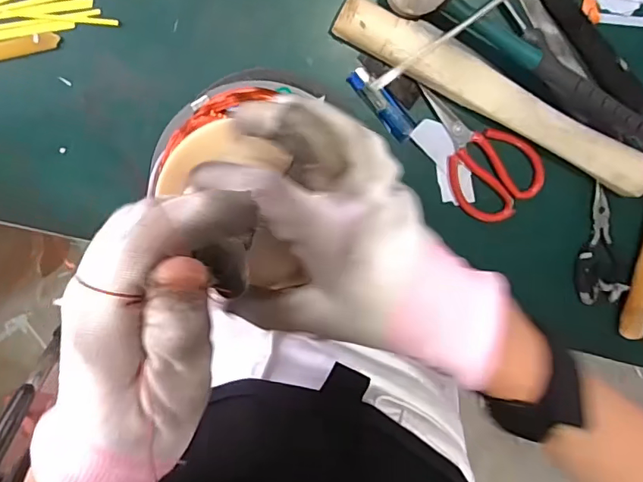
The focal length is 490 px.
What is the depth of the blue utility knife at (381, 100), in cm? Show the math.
Edge pixels: (355, 69), (410, 137)
True size parallel to the image plane ≈ 8.6 cm
Size in the image = √((410 - 355)² + (137 - 69)²) = 87 px
Distance from the camera = focal length · true size / size in the image = 490 · 8.6 / 87 = 48.4 cm
